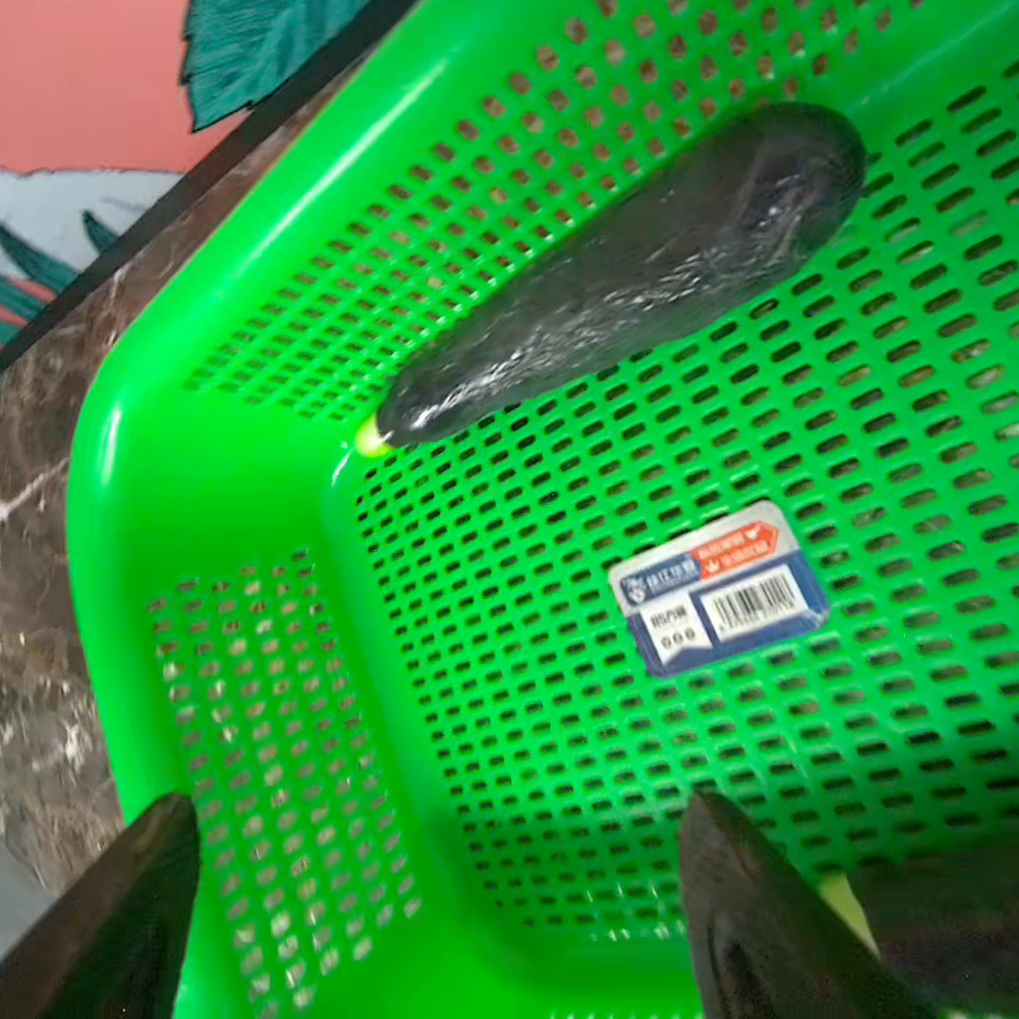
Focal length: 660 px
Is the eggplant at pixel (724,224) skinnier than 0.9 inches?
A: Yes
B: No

B

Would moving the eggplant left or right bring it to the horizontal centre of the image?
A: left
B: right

A

